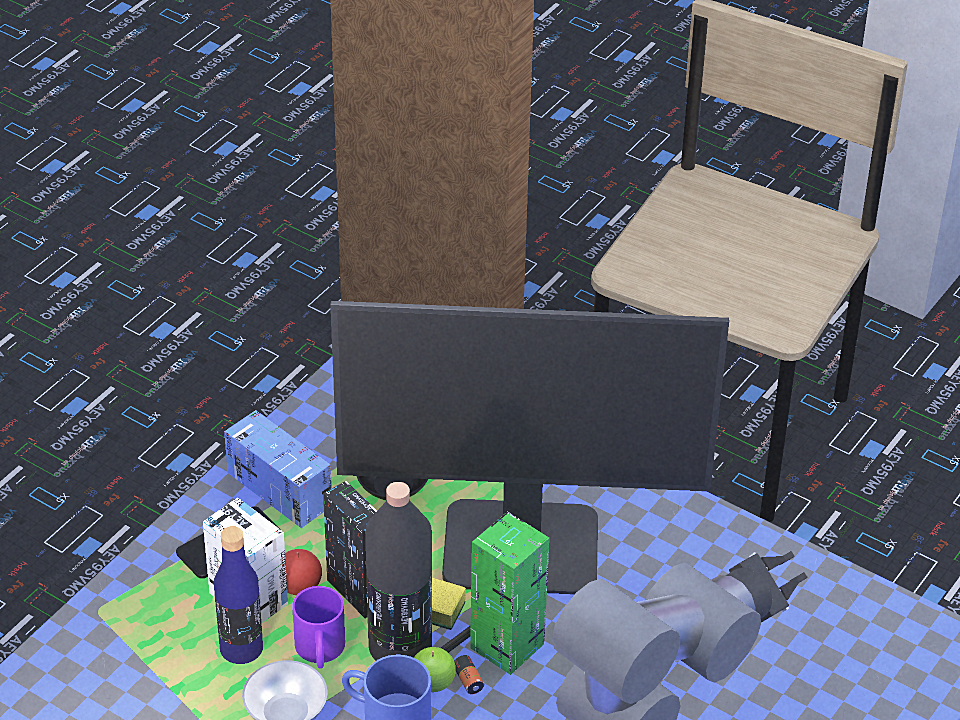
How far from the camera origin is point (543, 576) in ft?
10.80

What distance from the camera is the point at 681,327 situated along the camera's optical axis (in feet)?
10.54

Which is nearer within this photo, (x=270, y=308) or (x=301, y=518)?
(x=301, y=518)

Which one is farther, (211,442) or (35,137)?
(35,137)

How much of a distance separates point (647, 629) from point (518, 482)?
0.50 metres

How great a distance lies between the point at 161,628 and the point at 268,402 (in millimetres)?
1610

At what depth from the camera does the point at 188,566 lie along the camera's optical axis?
3.49m

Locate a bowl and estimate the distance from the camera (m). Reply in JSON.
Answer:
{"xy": [285, 692], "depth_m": 3.326}

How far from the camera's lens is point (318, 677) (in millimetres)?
3305

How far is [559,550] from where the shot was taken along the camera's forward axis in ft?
11.53

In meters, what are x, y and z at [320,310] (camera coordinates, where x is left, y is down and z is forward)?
(0.338, -0.105, 5.200)

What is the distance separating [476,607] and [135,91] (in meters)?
2.73

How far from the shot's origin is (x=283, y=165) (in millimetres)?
5552

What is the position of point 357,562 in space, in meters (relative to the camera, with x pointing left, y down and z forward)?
(0.168, 0.278, 3.364)

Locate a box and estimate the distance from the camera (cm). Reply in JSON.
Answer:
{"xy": [277, 468], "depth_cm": 351.6}

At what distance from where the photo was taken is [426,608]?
330.7 cm

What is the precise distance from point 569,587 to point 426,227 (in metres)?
1.44

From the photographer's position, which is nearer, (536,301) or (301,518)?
(301,518)

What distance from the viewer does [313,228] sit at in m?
5.39
